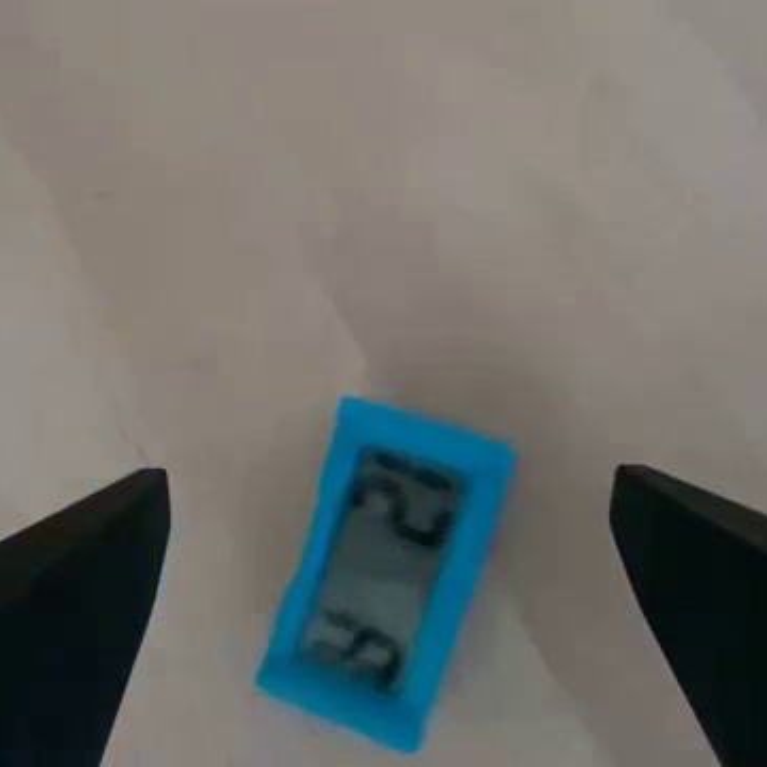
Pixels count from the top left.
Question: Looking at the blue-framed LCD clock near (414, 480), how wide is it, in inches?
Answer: 1.2 in

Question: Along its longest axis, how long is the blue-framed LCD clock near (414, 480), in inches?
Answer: 2.3 in

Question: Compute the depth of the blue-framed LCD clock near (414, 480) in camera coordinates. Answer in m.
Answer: 0.134 m

